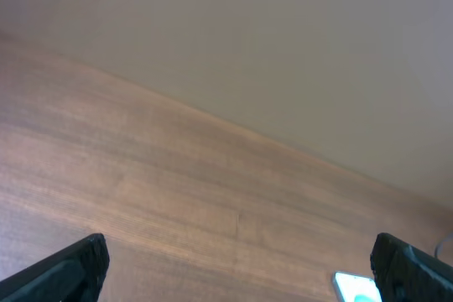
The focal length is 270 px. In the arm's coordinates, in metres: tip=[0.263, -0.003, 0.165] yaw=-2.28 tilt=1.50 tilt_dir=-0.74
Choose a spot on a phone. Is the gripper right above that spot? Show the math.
Phone: at (356, 288)
Where the gripper would land: below the picture
Error right in the picture ≈ 0.239 m
Error up in the picture ≈ 0.147 m
Picture right, in the arm's axes = (cos(yaw), sin(yaw)) = (cos(-2.28), sin(-2.28)) = (-0.651, -0.759)
Picture up, in the arm's axes = (-sin(yaw), cos(yaw)) = (0.759, -0.651)
Move = error right × picture right + error up × picture up = 0.239 × (-0.651, -0.759) + 0.147 × (0.759, -0.651) = (-0.044, -0.277) m
Goal = tip + move = (0.263, -0.003) + (-0.044, -0.277) = (0.219, -0.280) m
Length of the move = √((-0.044)² + (-0.277)²) = 0.280 m
Lined up (within 0.02 m)? 0.280 ≥ 0.02, so no
